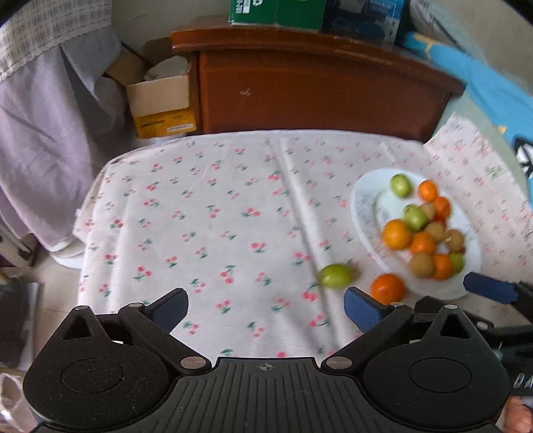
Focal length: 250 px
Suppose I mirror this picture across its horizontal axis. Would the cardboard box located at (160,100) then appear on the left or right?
left
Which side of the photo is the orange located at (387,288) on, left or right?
right
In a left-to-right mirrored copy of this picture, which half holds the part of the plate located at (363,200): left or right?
left
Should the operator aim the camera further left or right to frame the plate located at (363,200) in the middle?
right
